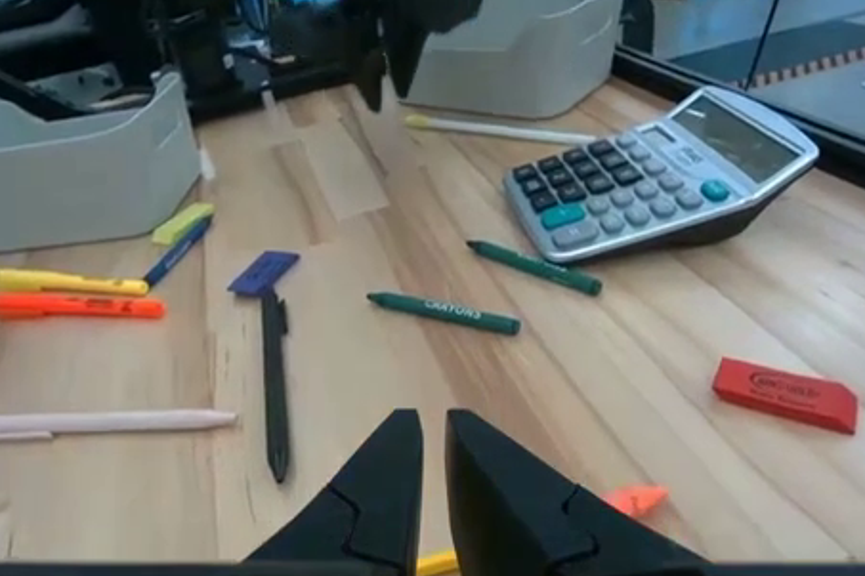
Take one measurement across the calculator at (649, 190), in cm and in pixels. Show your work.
Physical span ~ 15.0 cm
Edges: (533, 240), (795, 128)
Span in pixels = sqrt((795 - 533)**2 + (240 - 128)**2) = 285 px
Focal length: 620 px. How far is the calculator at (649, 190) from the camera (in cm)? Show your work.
Distance = focal length * physical span / span in pixels = 620 * 15.0 / 285 = 32.6 cm
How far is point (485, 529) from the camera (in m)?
0.085
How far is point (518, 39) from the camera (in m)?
0.468
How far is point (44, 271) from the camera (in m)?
0.447
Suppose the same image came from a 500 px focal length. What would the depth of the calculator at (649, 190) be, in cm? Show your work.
Distance = focal length * physical span / span in pixels = 500 * 15.0 / 285 = 26.3 cm
